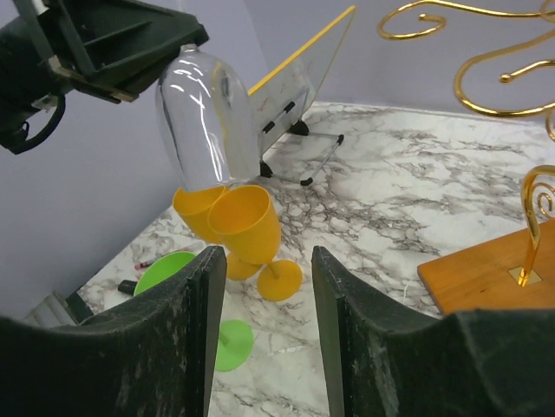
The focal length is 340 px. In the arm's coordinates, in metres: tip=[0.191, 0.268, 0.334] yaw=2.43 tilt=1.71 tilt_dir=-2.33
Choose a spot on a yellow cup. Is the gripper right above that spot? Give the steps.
Yellow cup: pixel (241, 217)
Where the gripper would land: below the image
Offset right in the image ≈ -0.105 m
Offset up in the image ≈ 0.242 m
Image right, in the arm's axes = (cos(yaw), sin(yaw)) = (cos(2.43), sin(2.43)) = (-0.757, 0.653)
Image up, in the arm's axes = (-sin(yaw), cos(yaw)) = (-0.653, -0.757)
Move = offset right × image right + offset up × image up = -0.105 × (-0.757, 0.653) + 0.242 × (-0.653, -0.757) = (-0.079, -0.252) m
Target = tip + move = (0.191, 0.268) + (-0.079, -0.252) = (0.112, 0.016) m
Length of the move = √((-0.079)² + (-0.252)²) = 0.264 m
Lined up (within 0.02 m)? 0.264 ≥ 0.02, so no
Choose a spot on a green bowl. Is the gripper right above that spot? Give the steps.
Green bowl: pixel (172, 262)
Where the gripper would land: below the image
Offset right in the image ≈ -0.180 m
Offset up in the image ≈ 0.166 m
Image right, in the arm's axes = (cos(yaw), sin(yaw)) = (cos(2.43), sin(2.43)) = (-0.757, 0.653)
Image up, in the arm's axes = (-sin(yaw), cos(yaw)) = (-0.653, -0.757)
Move = offset right × image right + offset up × image up = -0.180 × (-0.757, 0.653) + 0.166 × (-0.653, -0.757) = (0.028, -0.243) m
Target = tip + move = (0.191, 0.268) + (0.028, -0.243) = (0.219, 0.025) m
Length of the move = √(0.028² + (-0.243)²) = 0.245 m
Lined up (within 0.02 m)? 0.245 ≥ 0.02, so no
